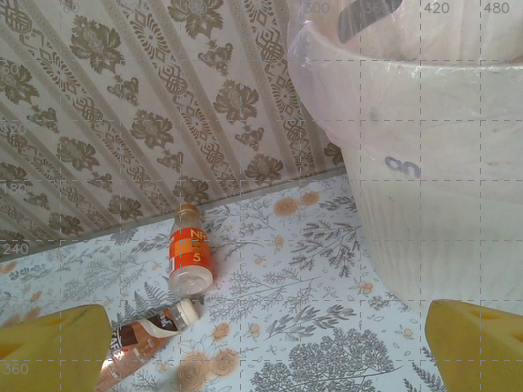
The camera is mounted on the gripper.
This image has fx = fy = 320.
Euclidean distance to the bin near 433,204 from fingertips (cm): 15
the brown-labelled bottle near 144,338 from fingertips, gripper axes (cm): left 14; down 25; forward 20
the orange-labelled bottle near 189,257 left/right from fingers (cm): left 10
